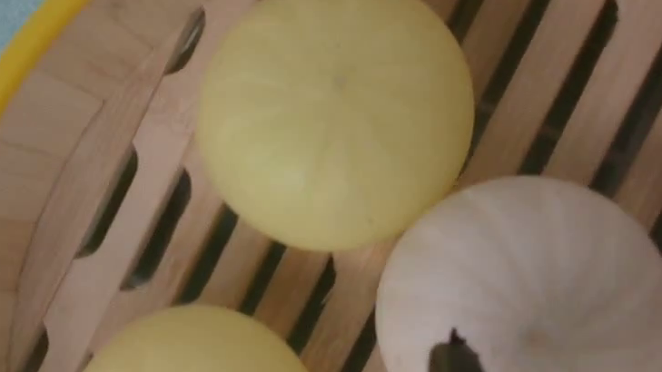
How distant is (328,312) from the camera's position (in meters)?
0.19

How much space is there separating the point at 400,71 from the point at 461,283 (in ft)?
0.13

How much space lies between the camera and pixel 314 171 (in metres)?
0.15

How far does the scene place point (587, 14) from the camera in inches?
7.15

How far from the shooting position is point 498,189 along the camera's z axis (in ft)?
0.50

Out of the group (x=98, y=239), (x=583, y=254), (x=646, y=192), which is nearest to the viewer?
(x=583, y=254)

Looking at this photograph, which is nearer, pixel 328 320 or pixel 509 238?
pixel 509 238

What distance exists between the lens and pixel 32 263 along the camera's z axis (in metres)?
0.20

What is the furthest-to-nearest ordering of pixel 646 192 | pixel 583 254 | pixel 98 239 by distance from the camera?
pixel 98 239, pixel 646 192, pixel 583 254

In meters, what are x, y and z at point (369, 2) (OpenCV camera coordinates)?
(0.007, -0.035, 0.160)

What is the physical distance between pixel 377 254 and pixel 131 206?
6.0 cm

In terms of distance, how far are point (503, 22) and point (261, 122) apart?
0.06m

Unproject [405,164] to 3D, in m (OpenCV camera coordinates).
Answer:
(0.014, -0.004, 0.155)

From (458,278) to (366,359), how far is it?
49mm

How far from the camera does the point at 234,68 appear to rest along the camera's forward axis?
15.9 centimetres

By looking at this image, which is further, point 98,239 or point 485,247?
point 98,239

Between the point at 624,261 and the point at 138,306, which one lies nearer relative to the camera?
the point at 624,261

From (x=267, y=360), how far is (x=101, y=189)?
0.216 feet

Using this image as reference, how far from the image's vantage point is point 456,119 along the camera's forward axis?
0.16m

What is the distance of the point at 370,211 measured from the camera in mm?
157

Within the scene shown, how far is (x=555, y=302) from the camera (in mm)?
141

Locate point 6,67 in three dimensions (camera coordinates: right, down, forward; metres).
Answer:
(-0.067, -0.025, 0.167)

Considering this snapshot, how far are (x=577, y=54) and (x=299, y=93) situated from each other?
65mm
